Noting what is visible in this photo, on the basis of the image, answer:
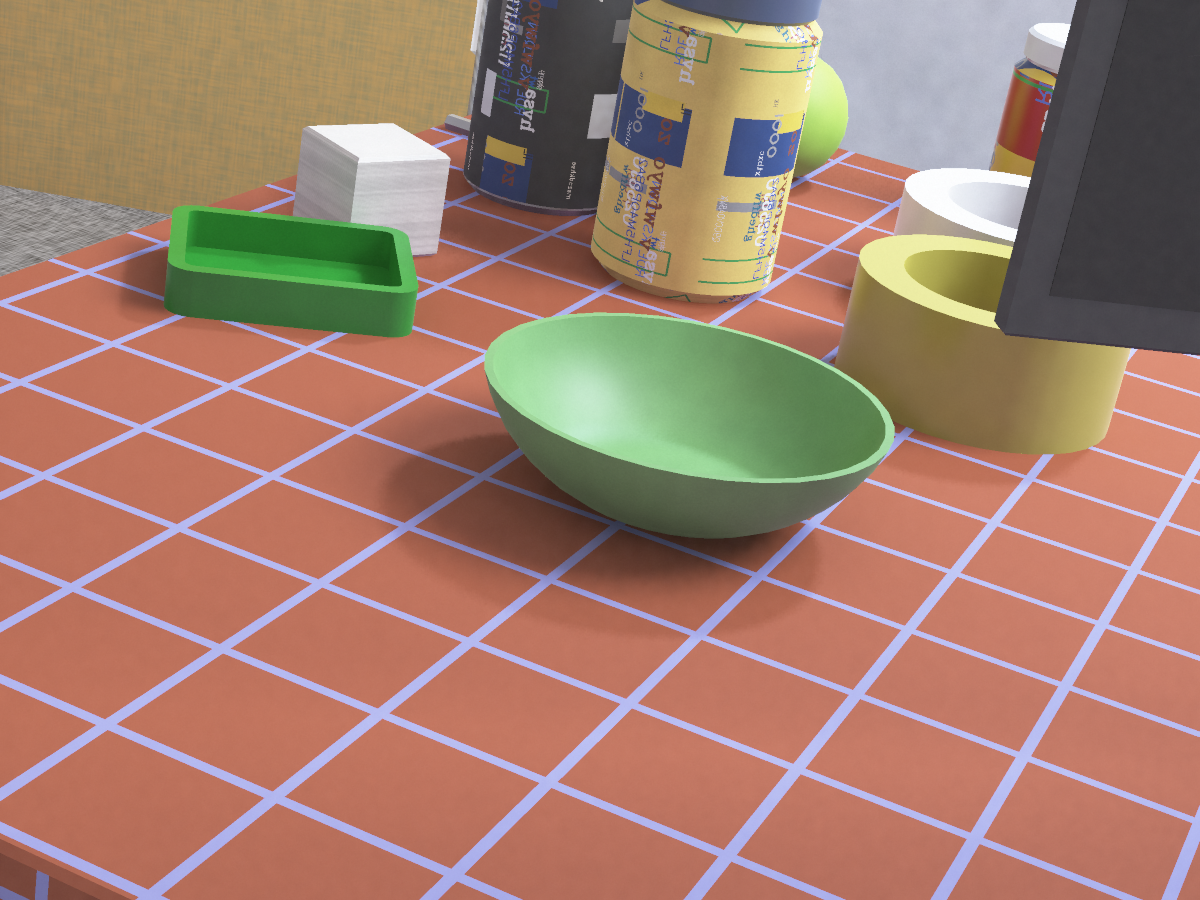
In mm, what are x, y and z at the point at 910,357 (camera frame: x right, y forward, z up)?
(118, 803, 35)

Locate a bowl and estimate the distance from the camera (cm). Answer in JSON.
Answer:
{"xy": [684, 422], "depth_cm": 75.4}

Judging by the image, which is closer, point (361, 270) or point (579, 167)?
point (361, 270)

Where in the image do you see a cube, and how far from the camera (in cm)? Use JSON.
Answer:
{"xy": [373, 180], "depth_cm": 86.4}

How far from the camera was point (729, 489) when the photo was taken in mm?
643

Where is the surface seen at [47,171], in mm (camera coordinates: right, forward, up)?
(-935, 3583, 471)

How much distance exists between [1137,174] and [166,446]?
0.33 metres

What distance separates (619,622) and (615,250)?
30.5 cm

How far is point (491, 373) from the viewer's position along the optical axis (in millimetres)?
687

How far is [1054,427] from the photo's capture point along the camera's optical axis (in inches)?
31.68

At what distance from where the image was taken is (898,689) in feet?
2.03

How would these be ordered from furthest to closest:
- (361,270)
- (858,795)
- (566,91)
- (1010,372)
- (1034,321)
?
1. (566,91)
2. (361,270)
3. (1010,372)
4. (858,795)
5. (1034,321)

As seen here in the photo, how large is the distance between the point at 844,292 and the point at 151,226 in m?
0.30

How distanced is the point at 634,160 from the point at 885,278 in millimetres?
129

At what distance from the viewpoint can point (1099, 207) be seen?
51.6 cm

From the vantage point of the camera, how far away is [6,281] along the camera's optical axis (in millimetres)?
793

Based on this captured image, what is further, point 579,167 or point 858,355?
point 579,167

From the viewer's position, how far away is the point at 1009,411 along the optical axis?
31.39 inches

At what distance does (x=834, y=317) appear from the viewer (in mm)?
914
